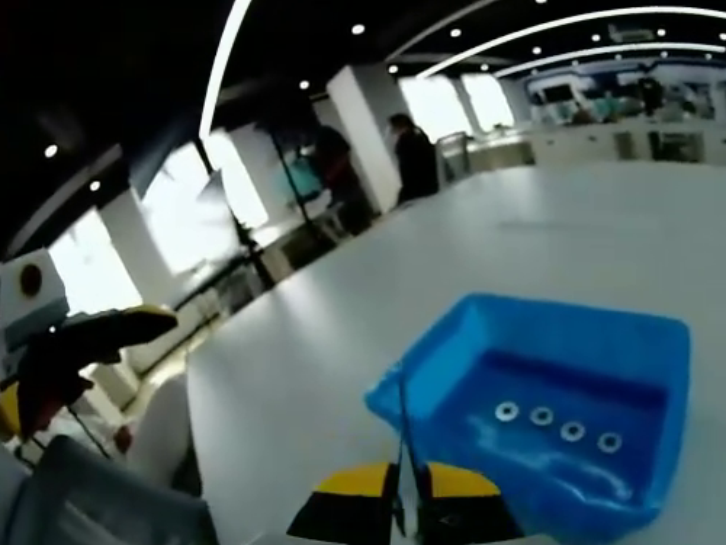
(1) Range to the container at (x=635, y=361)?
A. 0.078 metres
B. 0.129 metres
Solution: B
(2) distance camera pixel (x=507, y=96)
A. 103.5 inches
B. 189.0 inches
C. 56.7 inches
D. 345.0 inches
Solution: B
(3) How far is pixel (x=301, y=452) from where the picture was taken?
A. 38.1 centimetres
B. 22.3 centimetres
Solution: B
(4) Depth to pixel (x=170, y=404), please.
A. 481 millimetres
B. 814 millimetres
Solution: B
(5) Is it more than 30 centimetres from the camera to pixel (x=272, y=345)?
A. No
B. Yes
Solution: B
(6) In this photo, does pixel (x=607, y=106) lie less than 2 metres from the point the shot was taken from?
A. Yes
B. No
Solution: B
